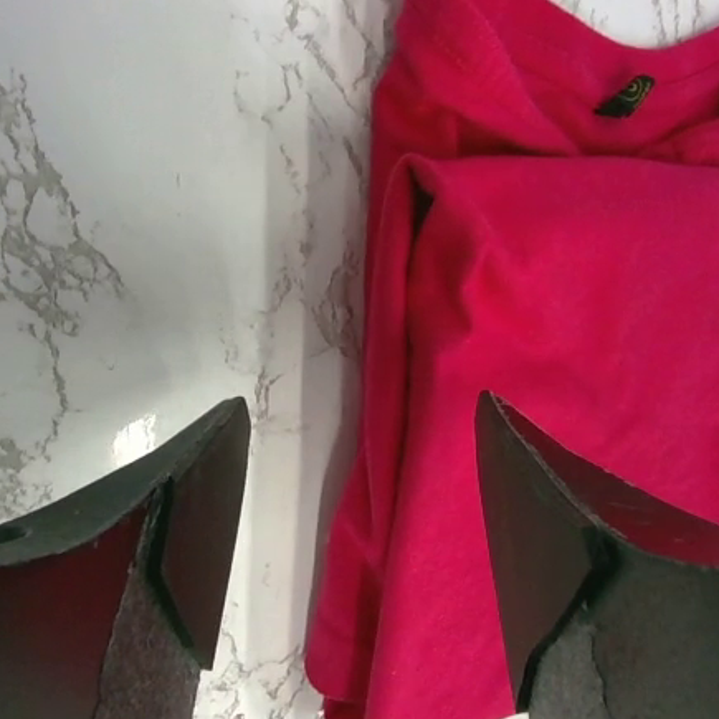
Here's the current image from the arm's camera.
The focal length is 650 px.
hand lateral shift for the red cloth located at column 579, row 276	Right: 65 mm
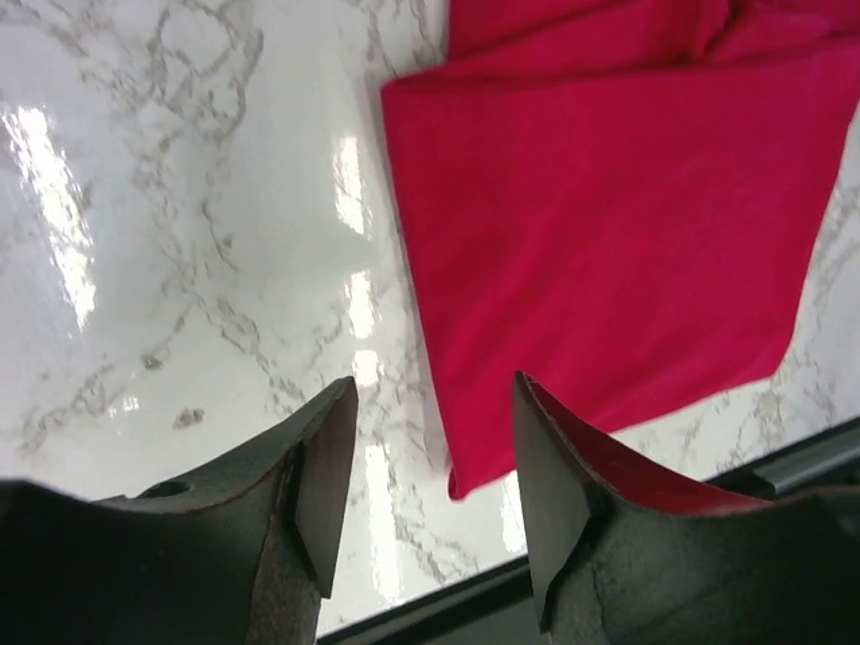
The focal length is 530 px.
hand lateral shift for the red cloth located at column 613, row 168	Right: 71 mm
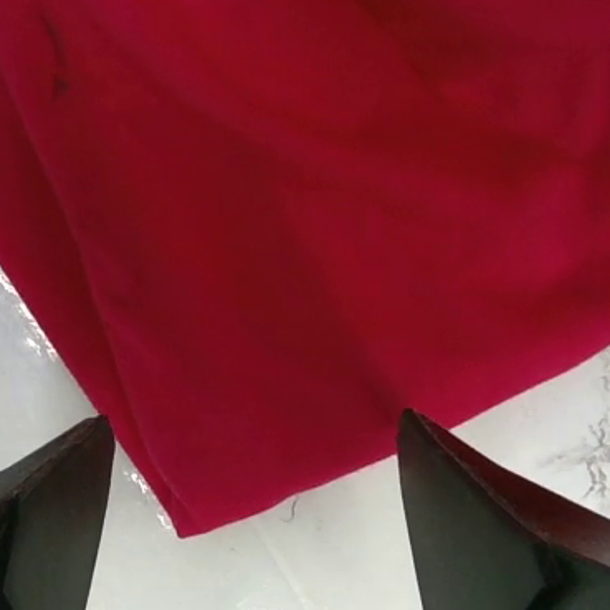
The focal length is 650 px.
hand lateral shift for the crimson red cloth t-shirt located at column 300, row 199	Right: 11 mm
